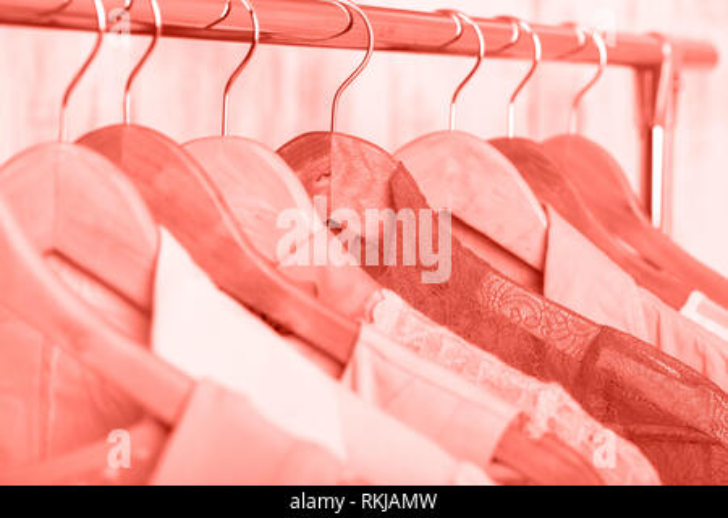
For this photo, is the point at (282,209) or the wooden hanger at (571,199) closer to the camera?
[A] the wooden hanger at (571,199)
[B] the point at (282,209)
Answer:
B
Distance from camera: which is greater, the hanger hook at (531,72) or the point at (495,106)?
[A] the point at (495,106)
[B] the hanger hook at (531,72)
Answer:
A
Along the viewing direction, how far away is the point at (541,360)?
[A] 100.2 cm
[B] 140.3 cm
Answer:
A
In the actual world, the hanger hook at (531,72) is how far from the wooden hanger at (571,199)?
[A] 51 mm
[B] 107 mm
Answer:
B
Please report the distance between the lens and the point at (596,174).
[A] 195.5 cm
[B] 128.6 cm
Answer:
B
